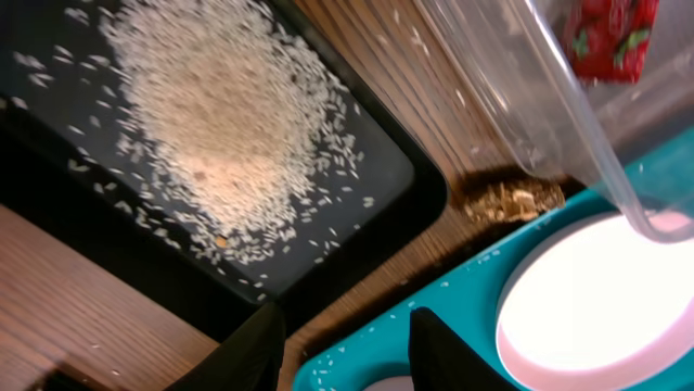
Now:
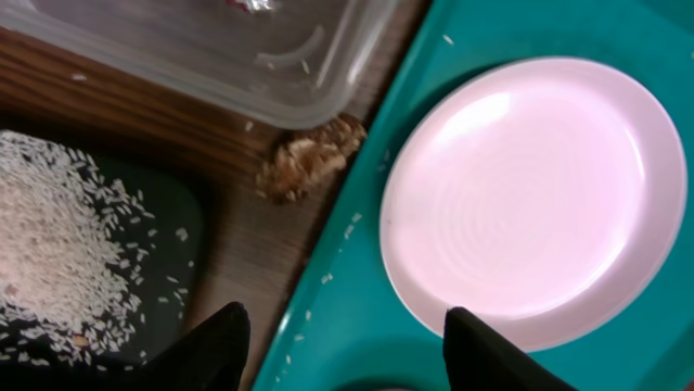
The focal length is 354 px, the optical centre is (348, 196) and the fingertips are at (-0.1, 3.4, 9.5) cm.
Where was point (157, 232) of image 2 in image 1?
[350, 191]
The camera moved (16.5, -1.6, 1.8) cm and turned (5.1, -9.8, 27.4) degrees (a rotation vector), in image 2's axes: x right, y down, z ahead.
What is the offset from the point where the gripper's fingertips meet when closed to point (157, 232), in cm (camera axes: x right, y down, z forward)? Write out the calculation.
In image 1: (350, 191)
Lens distortion: small
With the camera's turn undone = (350, 191) rotated by (-5.1, 9.8, -27.4) degrees = (414, 207)
Disparity in x = 414 - 157 = 257 px
Pixels from centre = 414 - 348 = 66 px
Depth = (focal length · move right - pixels from centre · move ahead) / disparity = (354 · 16.5 - 66 · 1.8) / 257 = (5841 - 118.8) / 257 = 5722.2 / 257 = 22.3 cm
Right of the camera = (x - centre x) · depth / focal length = (157 - 348) · 22.3 / 354 = -12.0 cm
Down from the camera = (y - centre y) · depth / focal length = (232 - 196) · 22.3 / 354 = 2.3 cm
Offset = (right, down, depth) - fingertips = (-12.0, 2.3, 22.3) - (-0.1, 3.4, 9.5) = (-11.9, -1.1, 12.8) cm
Is that point where the fingertips would close? no
